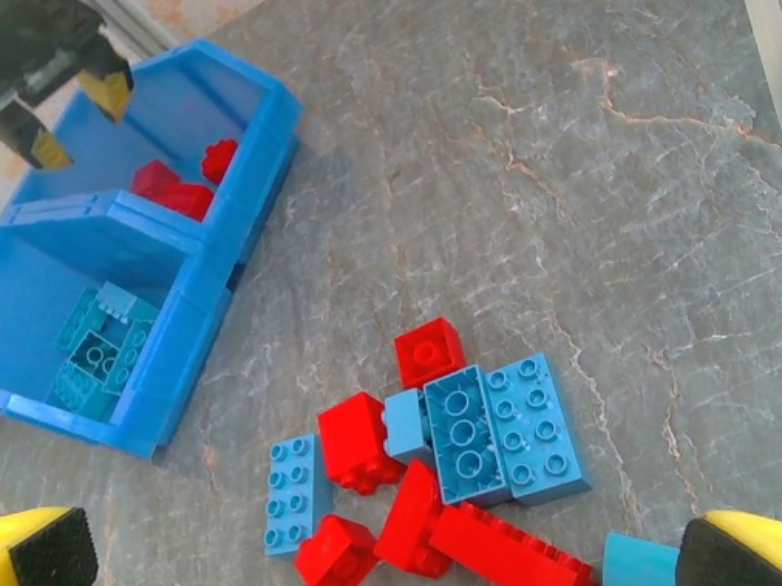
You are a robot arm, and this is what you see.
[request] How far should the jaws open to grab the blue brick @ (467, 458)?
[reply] 3.0 cm
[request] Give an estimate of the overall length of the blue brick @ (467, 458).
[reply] 6.5 cm
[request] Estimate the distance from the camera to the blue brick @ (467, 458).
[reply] 29.0 cm
